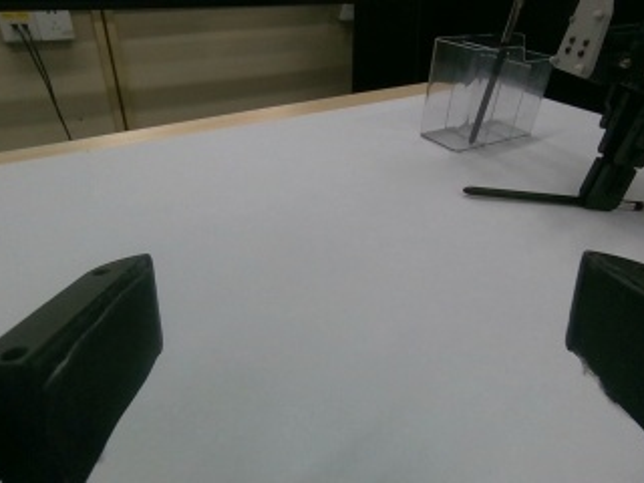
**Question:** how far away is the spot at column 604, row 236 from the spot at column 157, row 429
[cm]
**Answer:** 32.6cm

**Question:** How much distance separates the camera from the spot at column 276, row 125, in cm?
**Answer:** 49.1cm

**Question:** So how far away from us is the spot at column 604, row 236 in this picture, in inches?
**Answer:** 12.8in

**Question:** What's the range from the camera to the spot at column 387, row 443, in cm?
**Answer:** 18.1cm

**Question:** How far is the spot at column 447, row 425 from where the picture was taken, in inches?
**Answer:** 7.5in

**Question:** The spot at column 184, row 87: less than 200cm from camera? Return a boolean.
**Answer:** true

